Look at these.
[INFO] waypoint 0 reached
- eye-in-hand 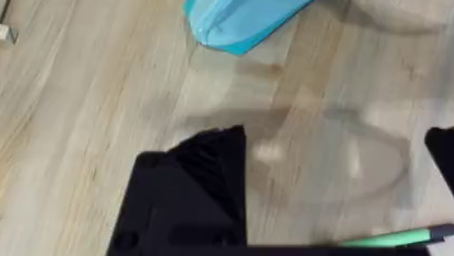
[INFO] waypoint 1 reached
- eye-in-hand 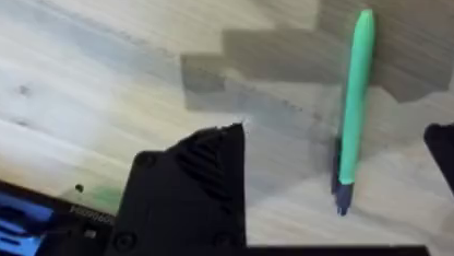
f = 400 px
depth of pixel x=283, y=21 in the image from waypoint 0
Roughly 14.9 in.
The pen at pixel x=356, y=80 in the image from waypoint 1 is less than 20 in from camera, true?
yes
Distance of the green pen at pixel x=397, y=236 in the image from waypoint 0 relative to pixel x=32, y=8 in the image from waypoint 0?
Roughly 16.9 in.
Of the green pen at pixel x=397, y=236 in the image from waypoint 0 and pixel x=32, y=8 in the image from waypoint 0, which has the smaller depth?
The green pen at pixel x=397, y=236 in the image from waypoint 0.
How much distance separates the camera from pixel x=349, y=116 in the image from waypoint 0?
About 14.9 in.
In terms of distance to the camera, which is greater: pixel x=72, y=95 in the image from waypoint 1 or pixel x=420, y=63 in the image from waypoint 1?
Farther: pixel x=72, y=95 in the image from waypoint 1
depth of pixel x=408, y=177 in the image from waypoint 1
I'd say 10.0 in.
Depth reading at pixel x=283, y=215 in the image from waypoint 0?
14.8 in from the camera.
